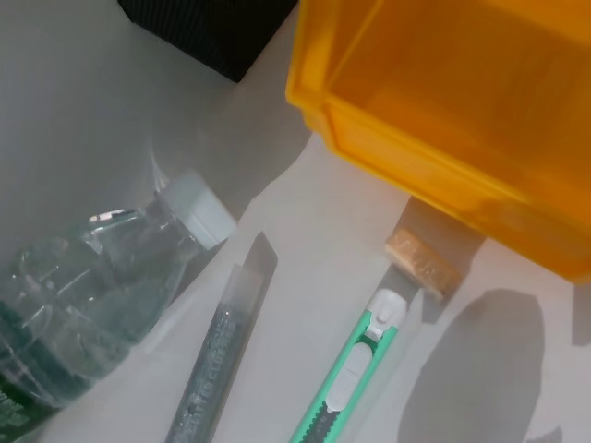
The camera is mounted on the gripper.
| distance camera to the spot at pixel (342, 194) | 10.0 inches |
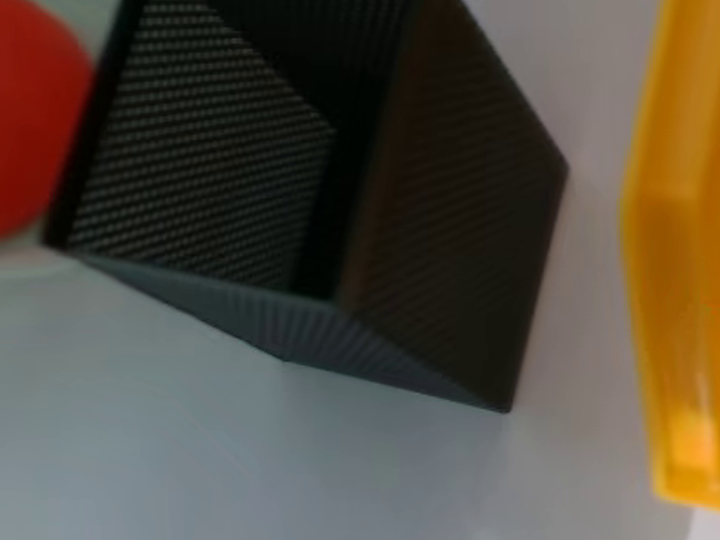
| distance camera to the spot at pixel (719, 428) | 8.0 inches |
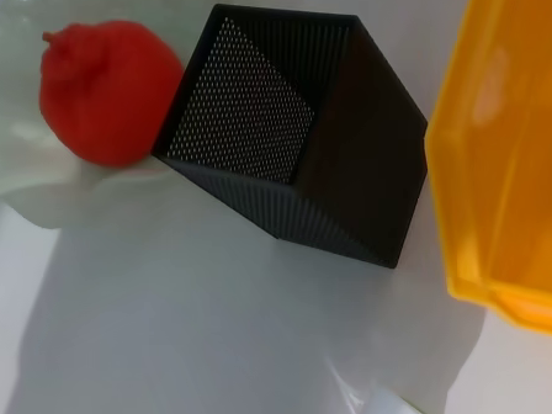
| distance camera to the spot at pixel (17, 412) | 17.0 inches |
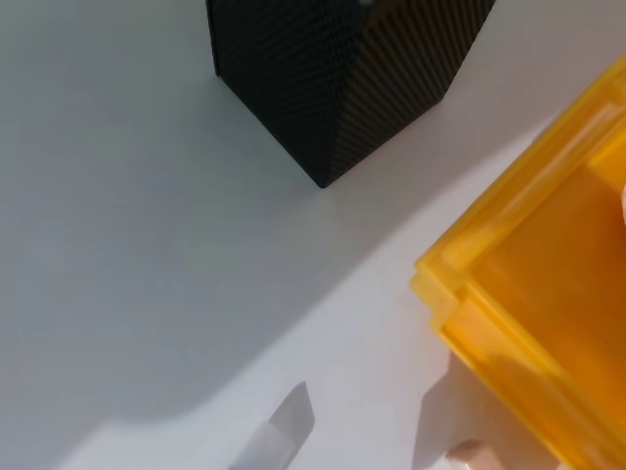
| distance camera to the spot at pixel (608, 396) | 8.7 inches |
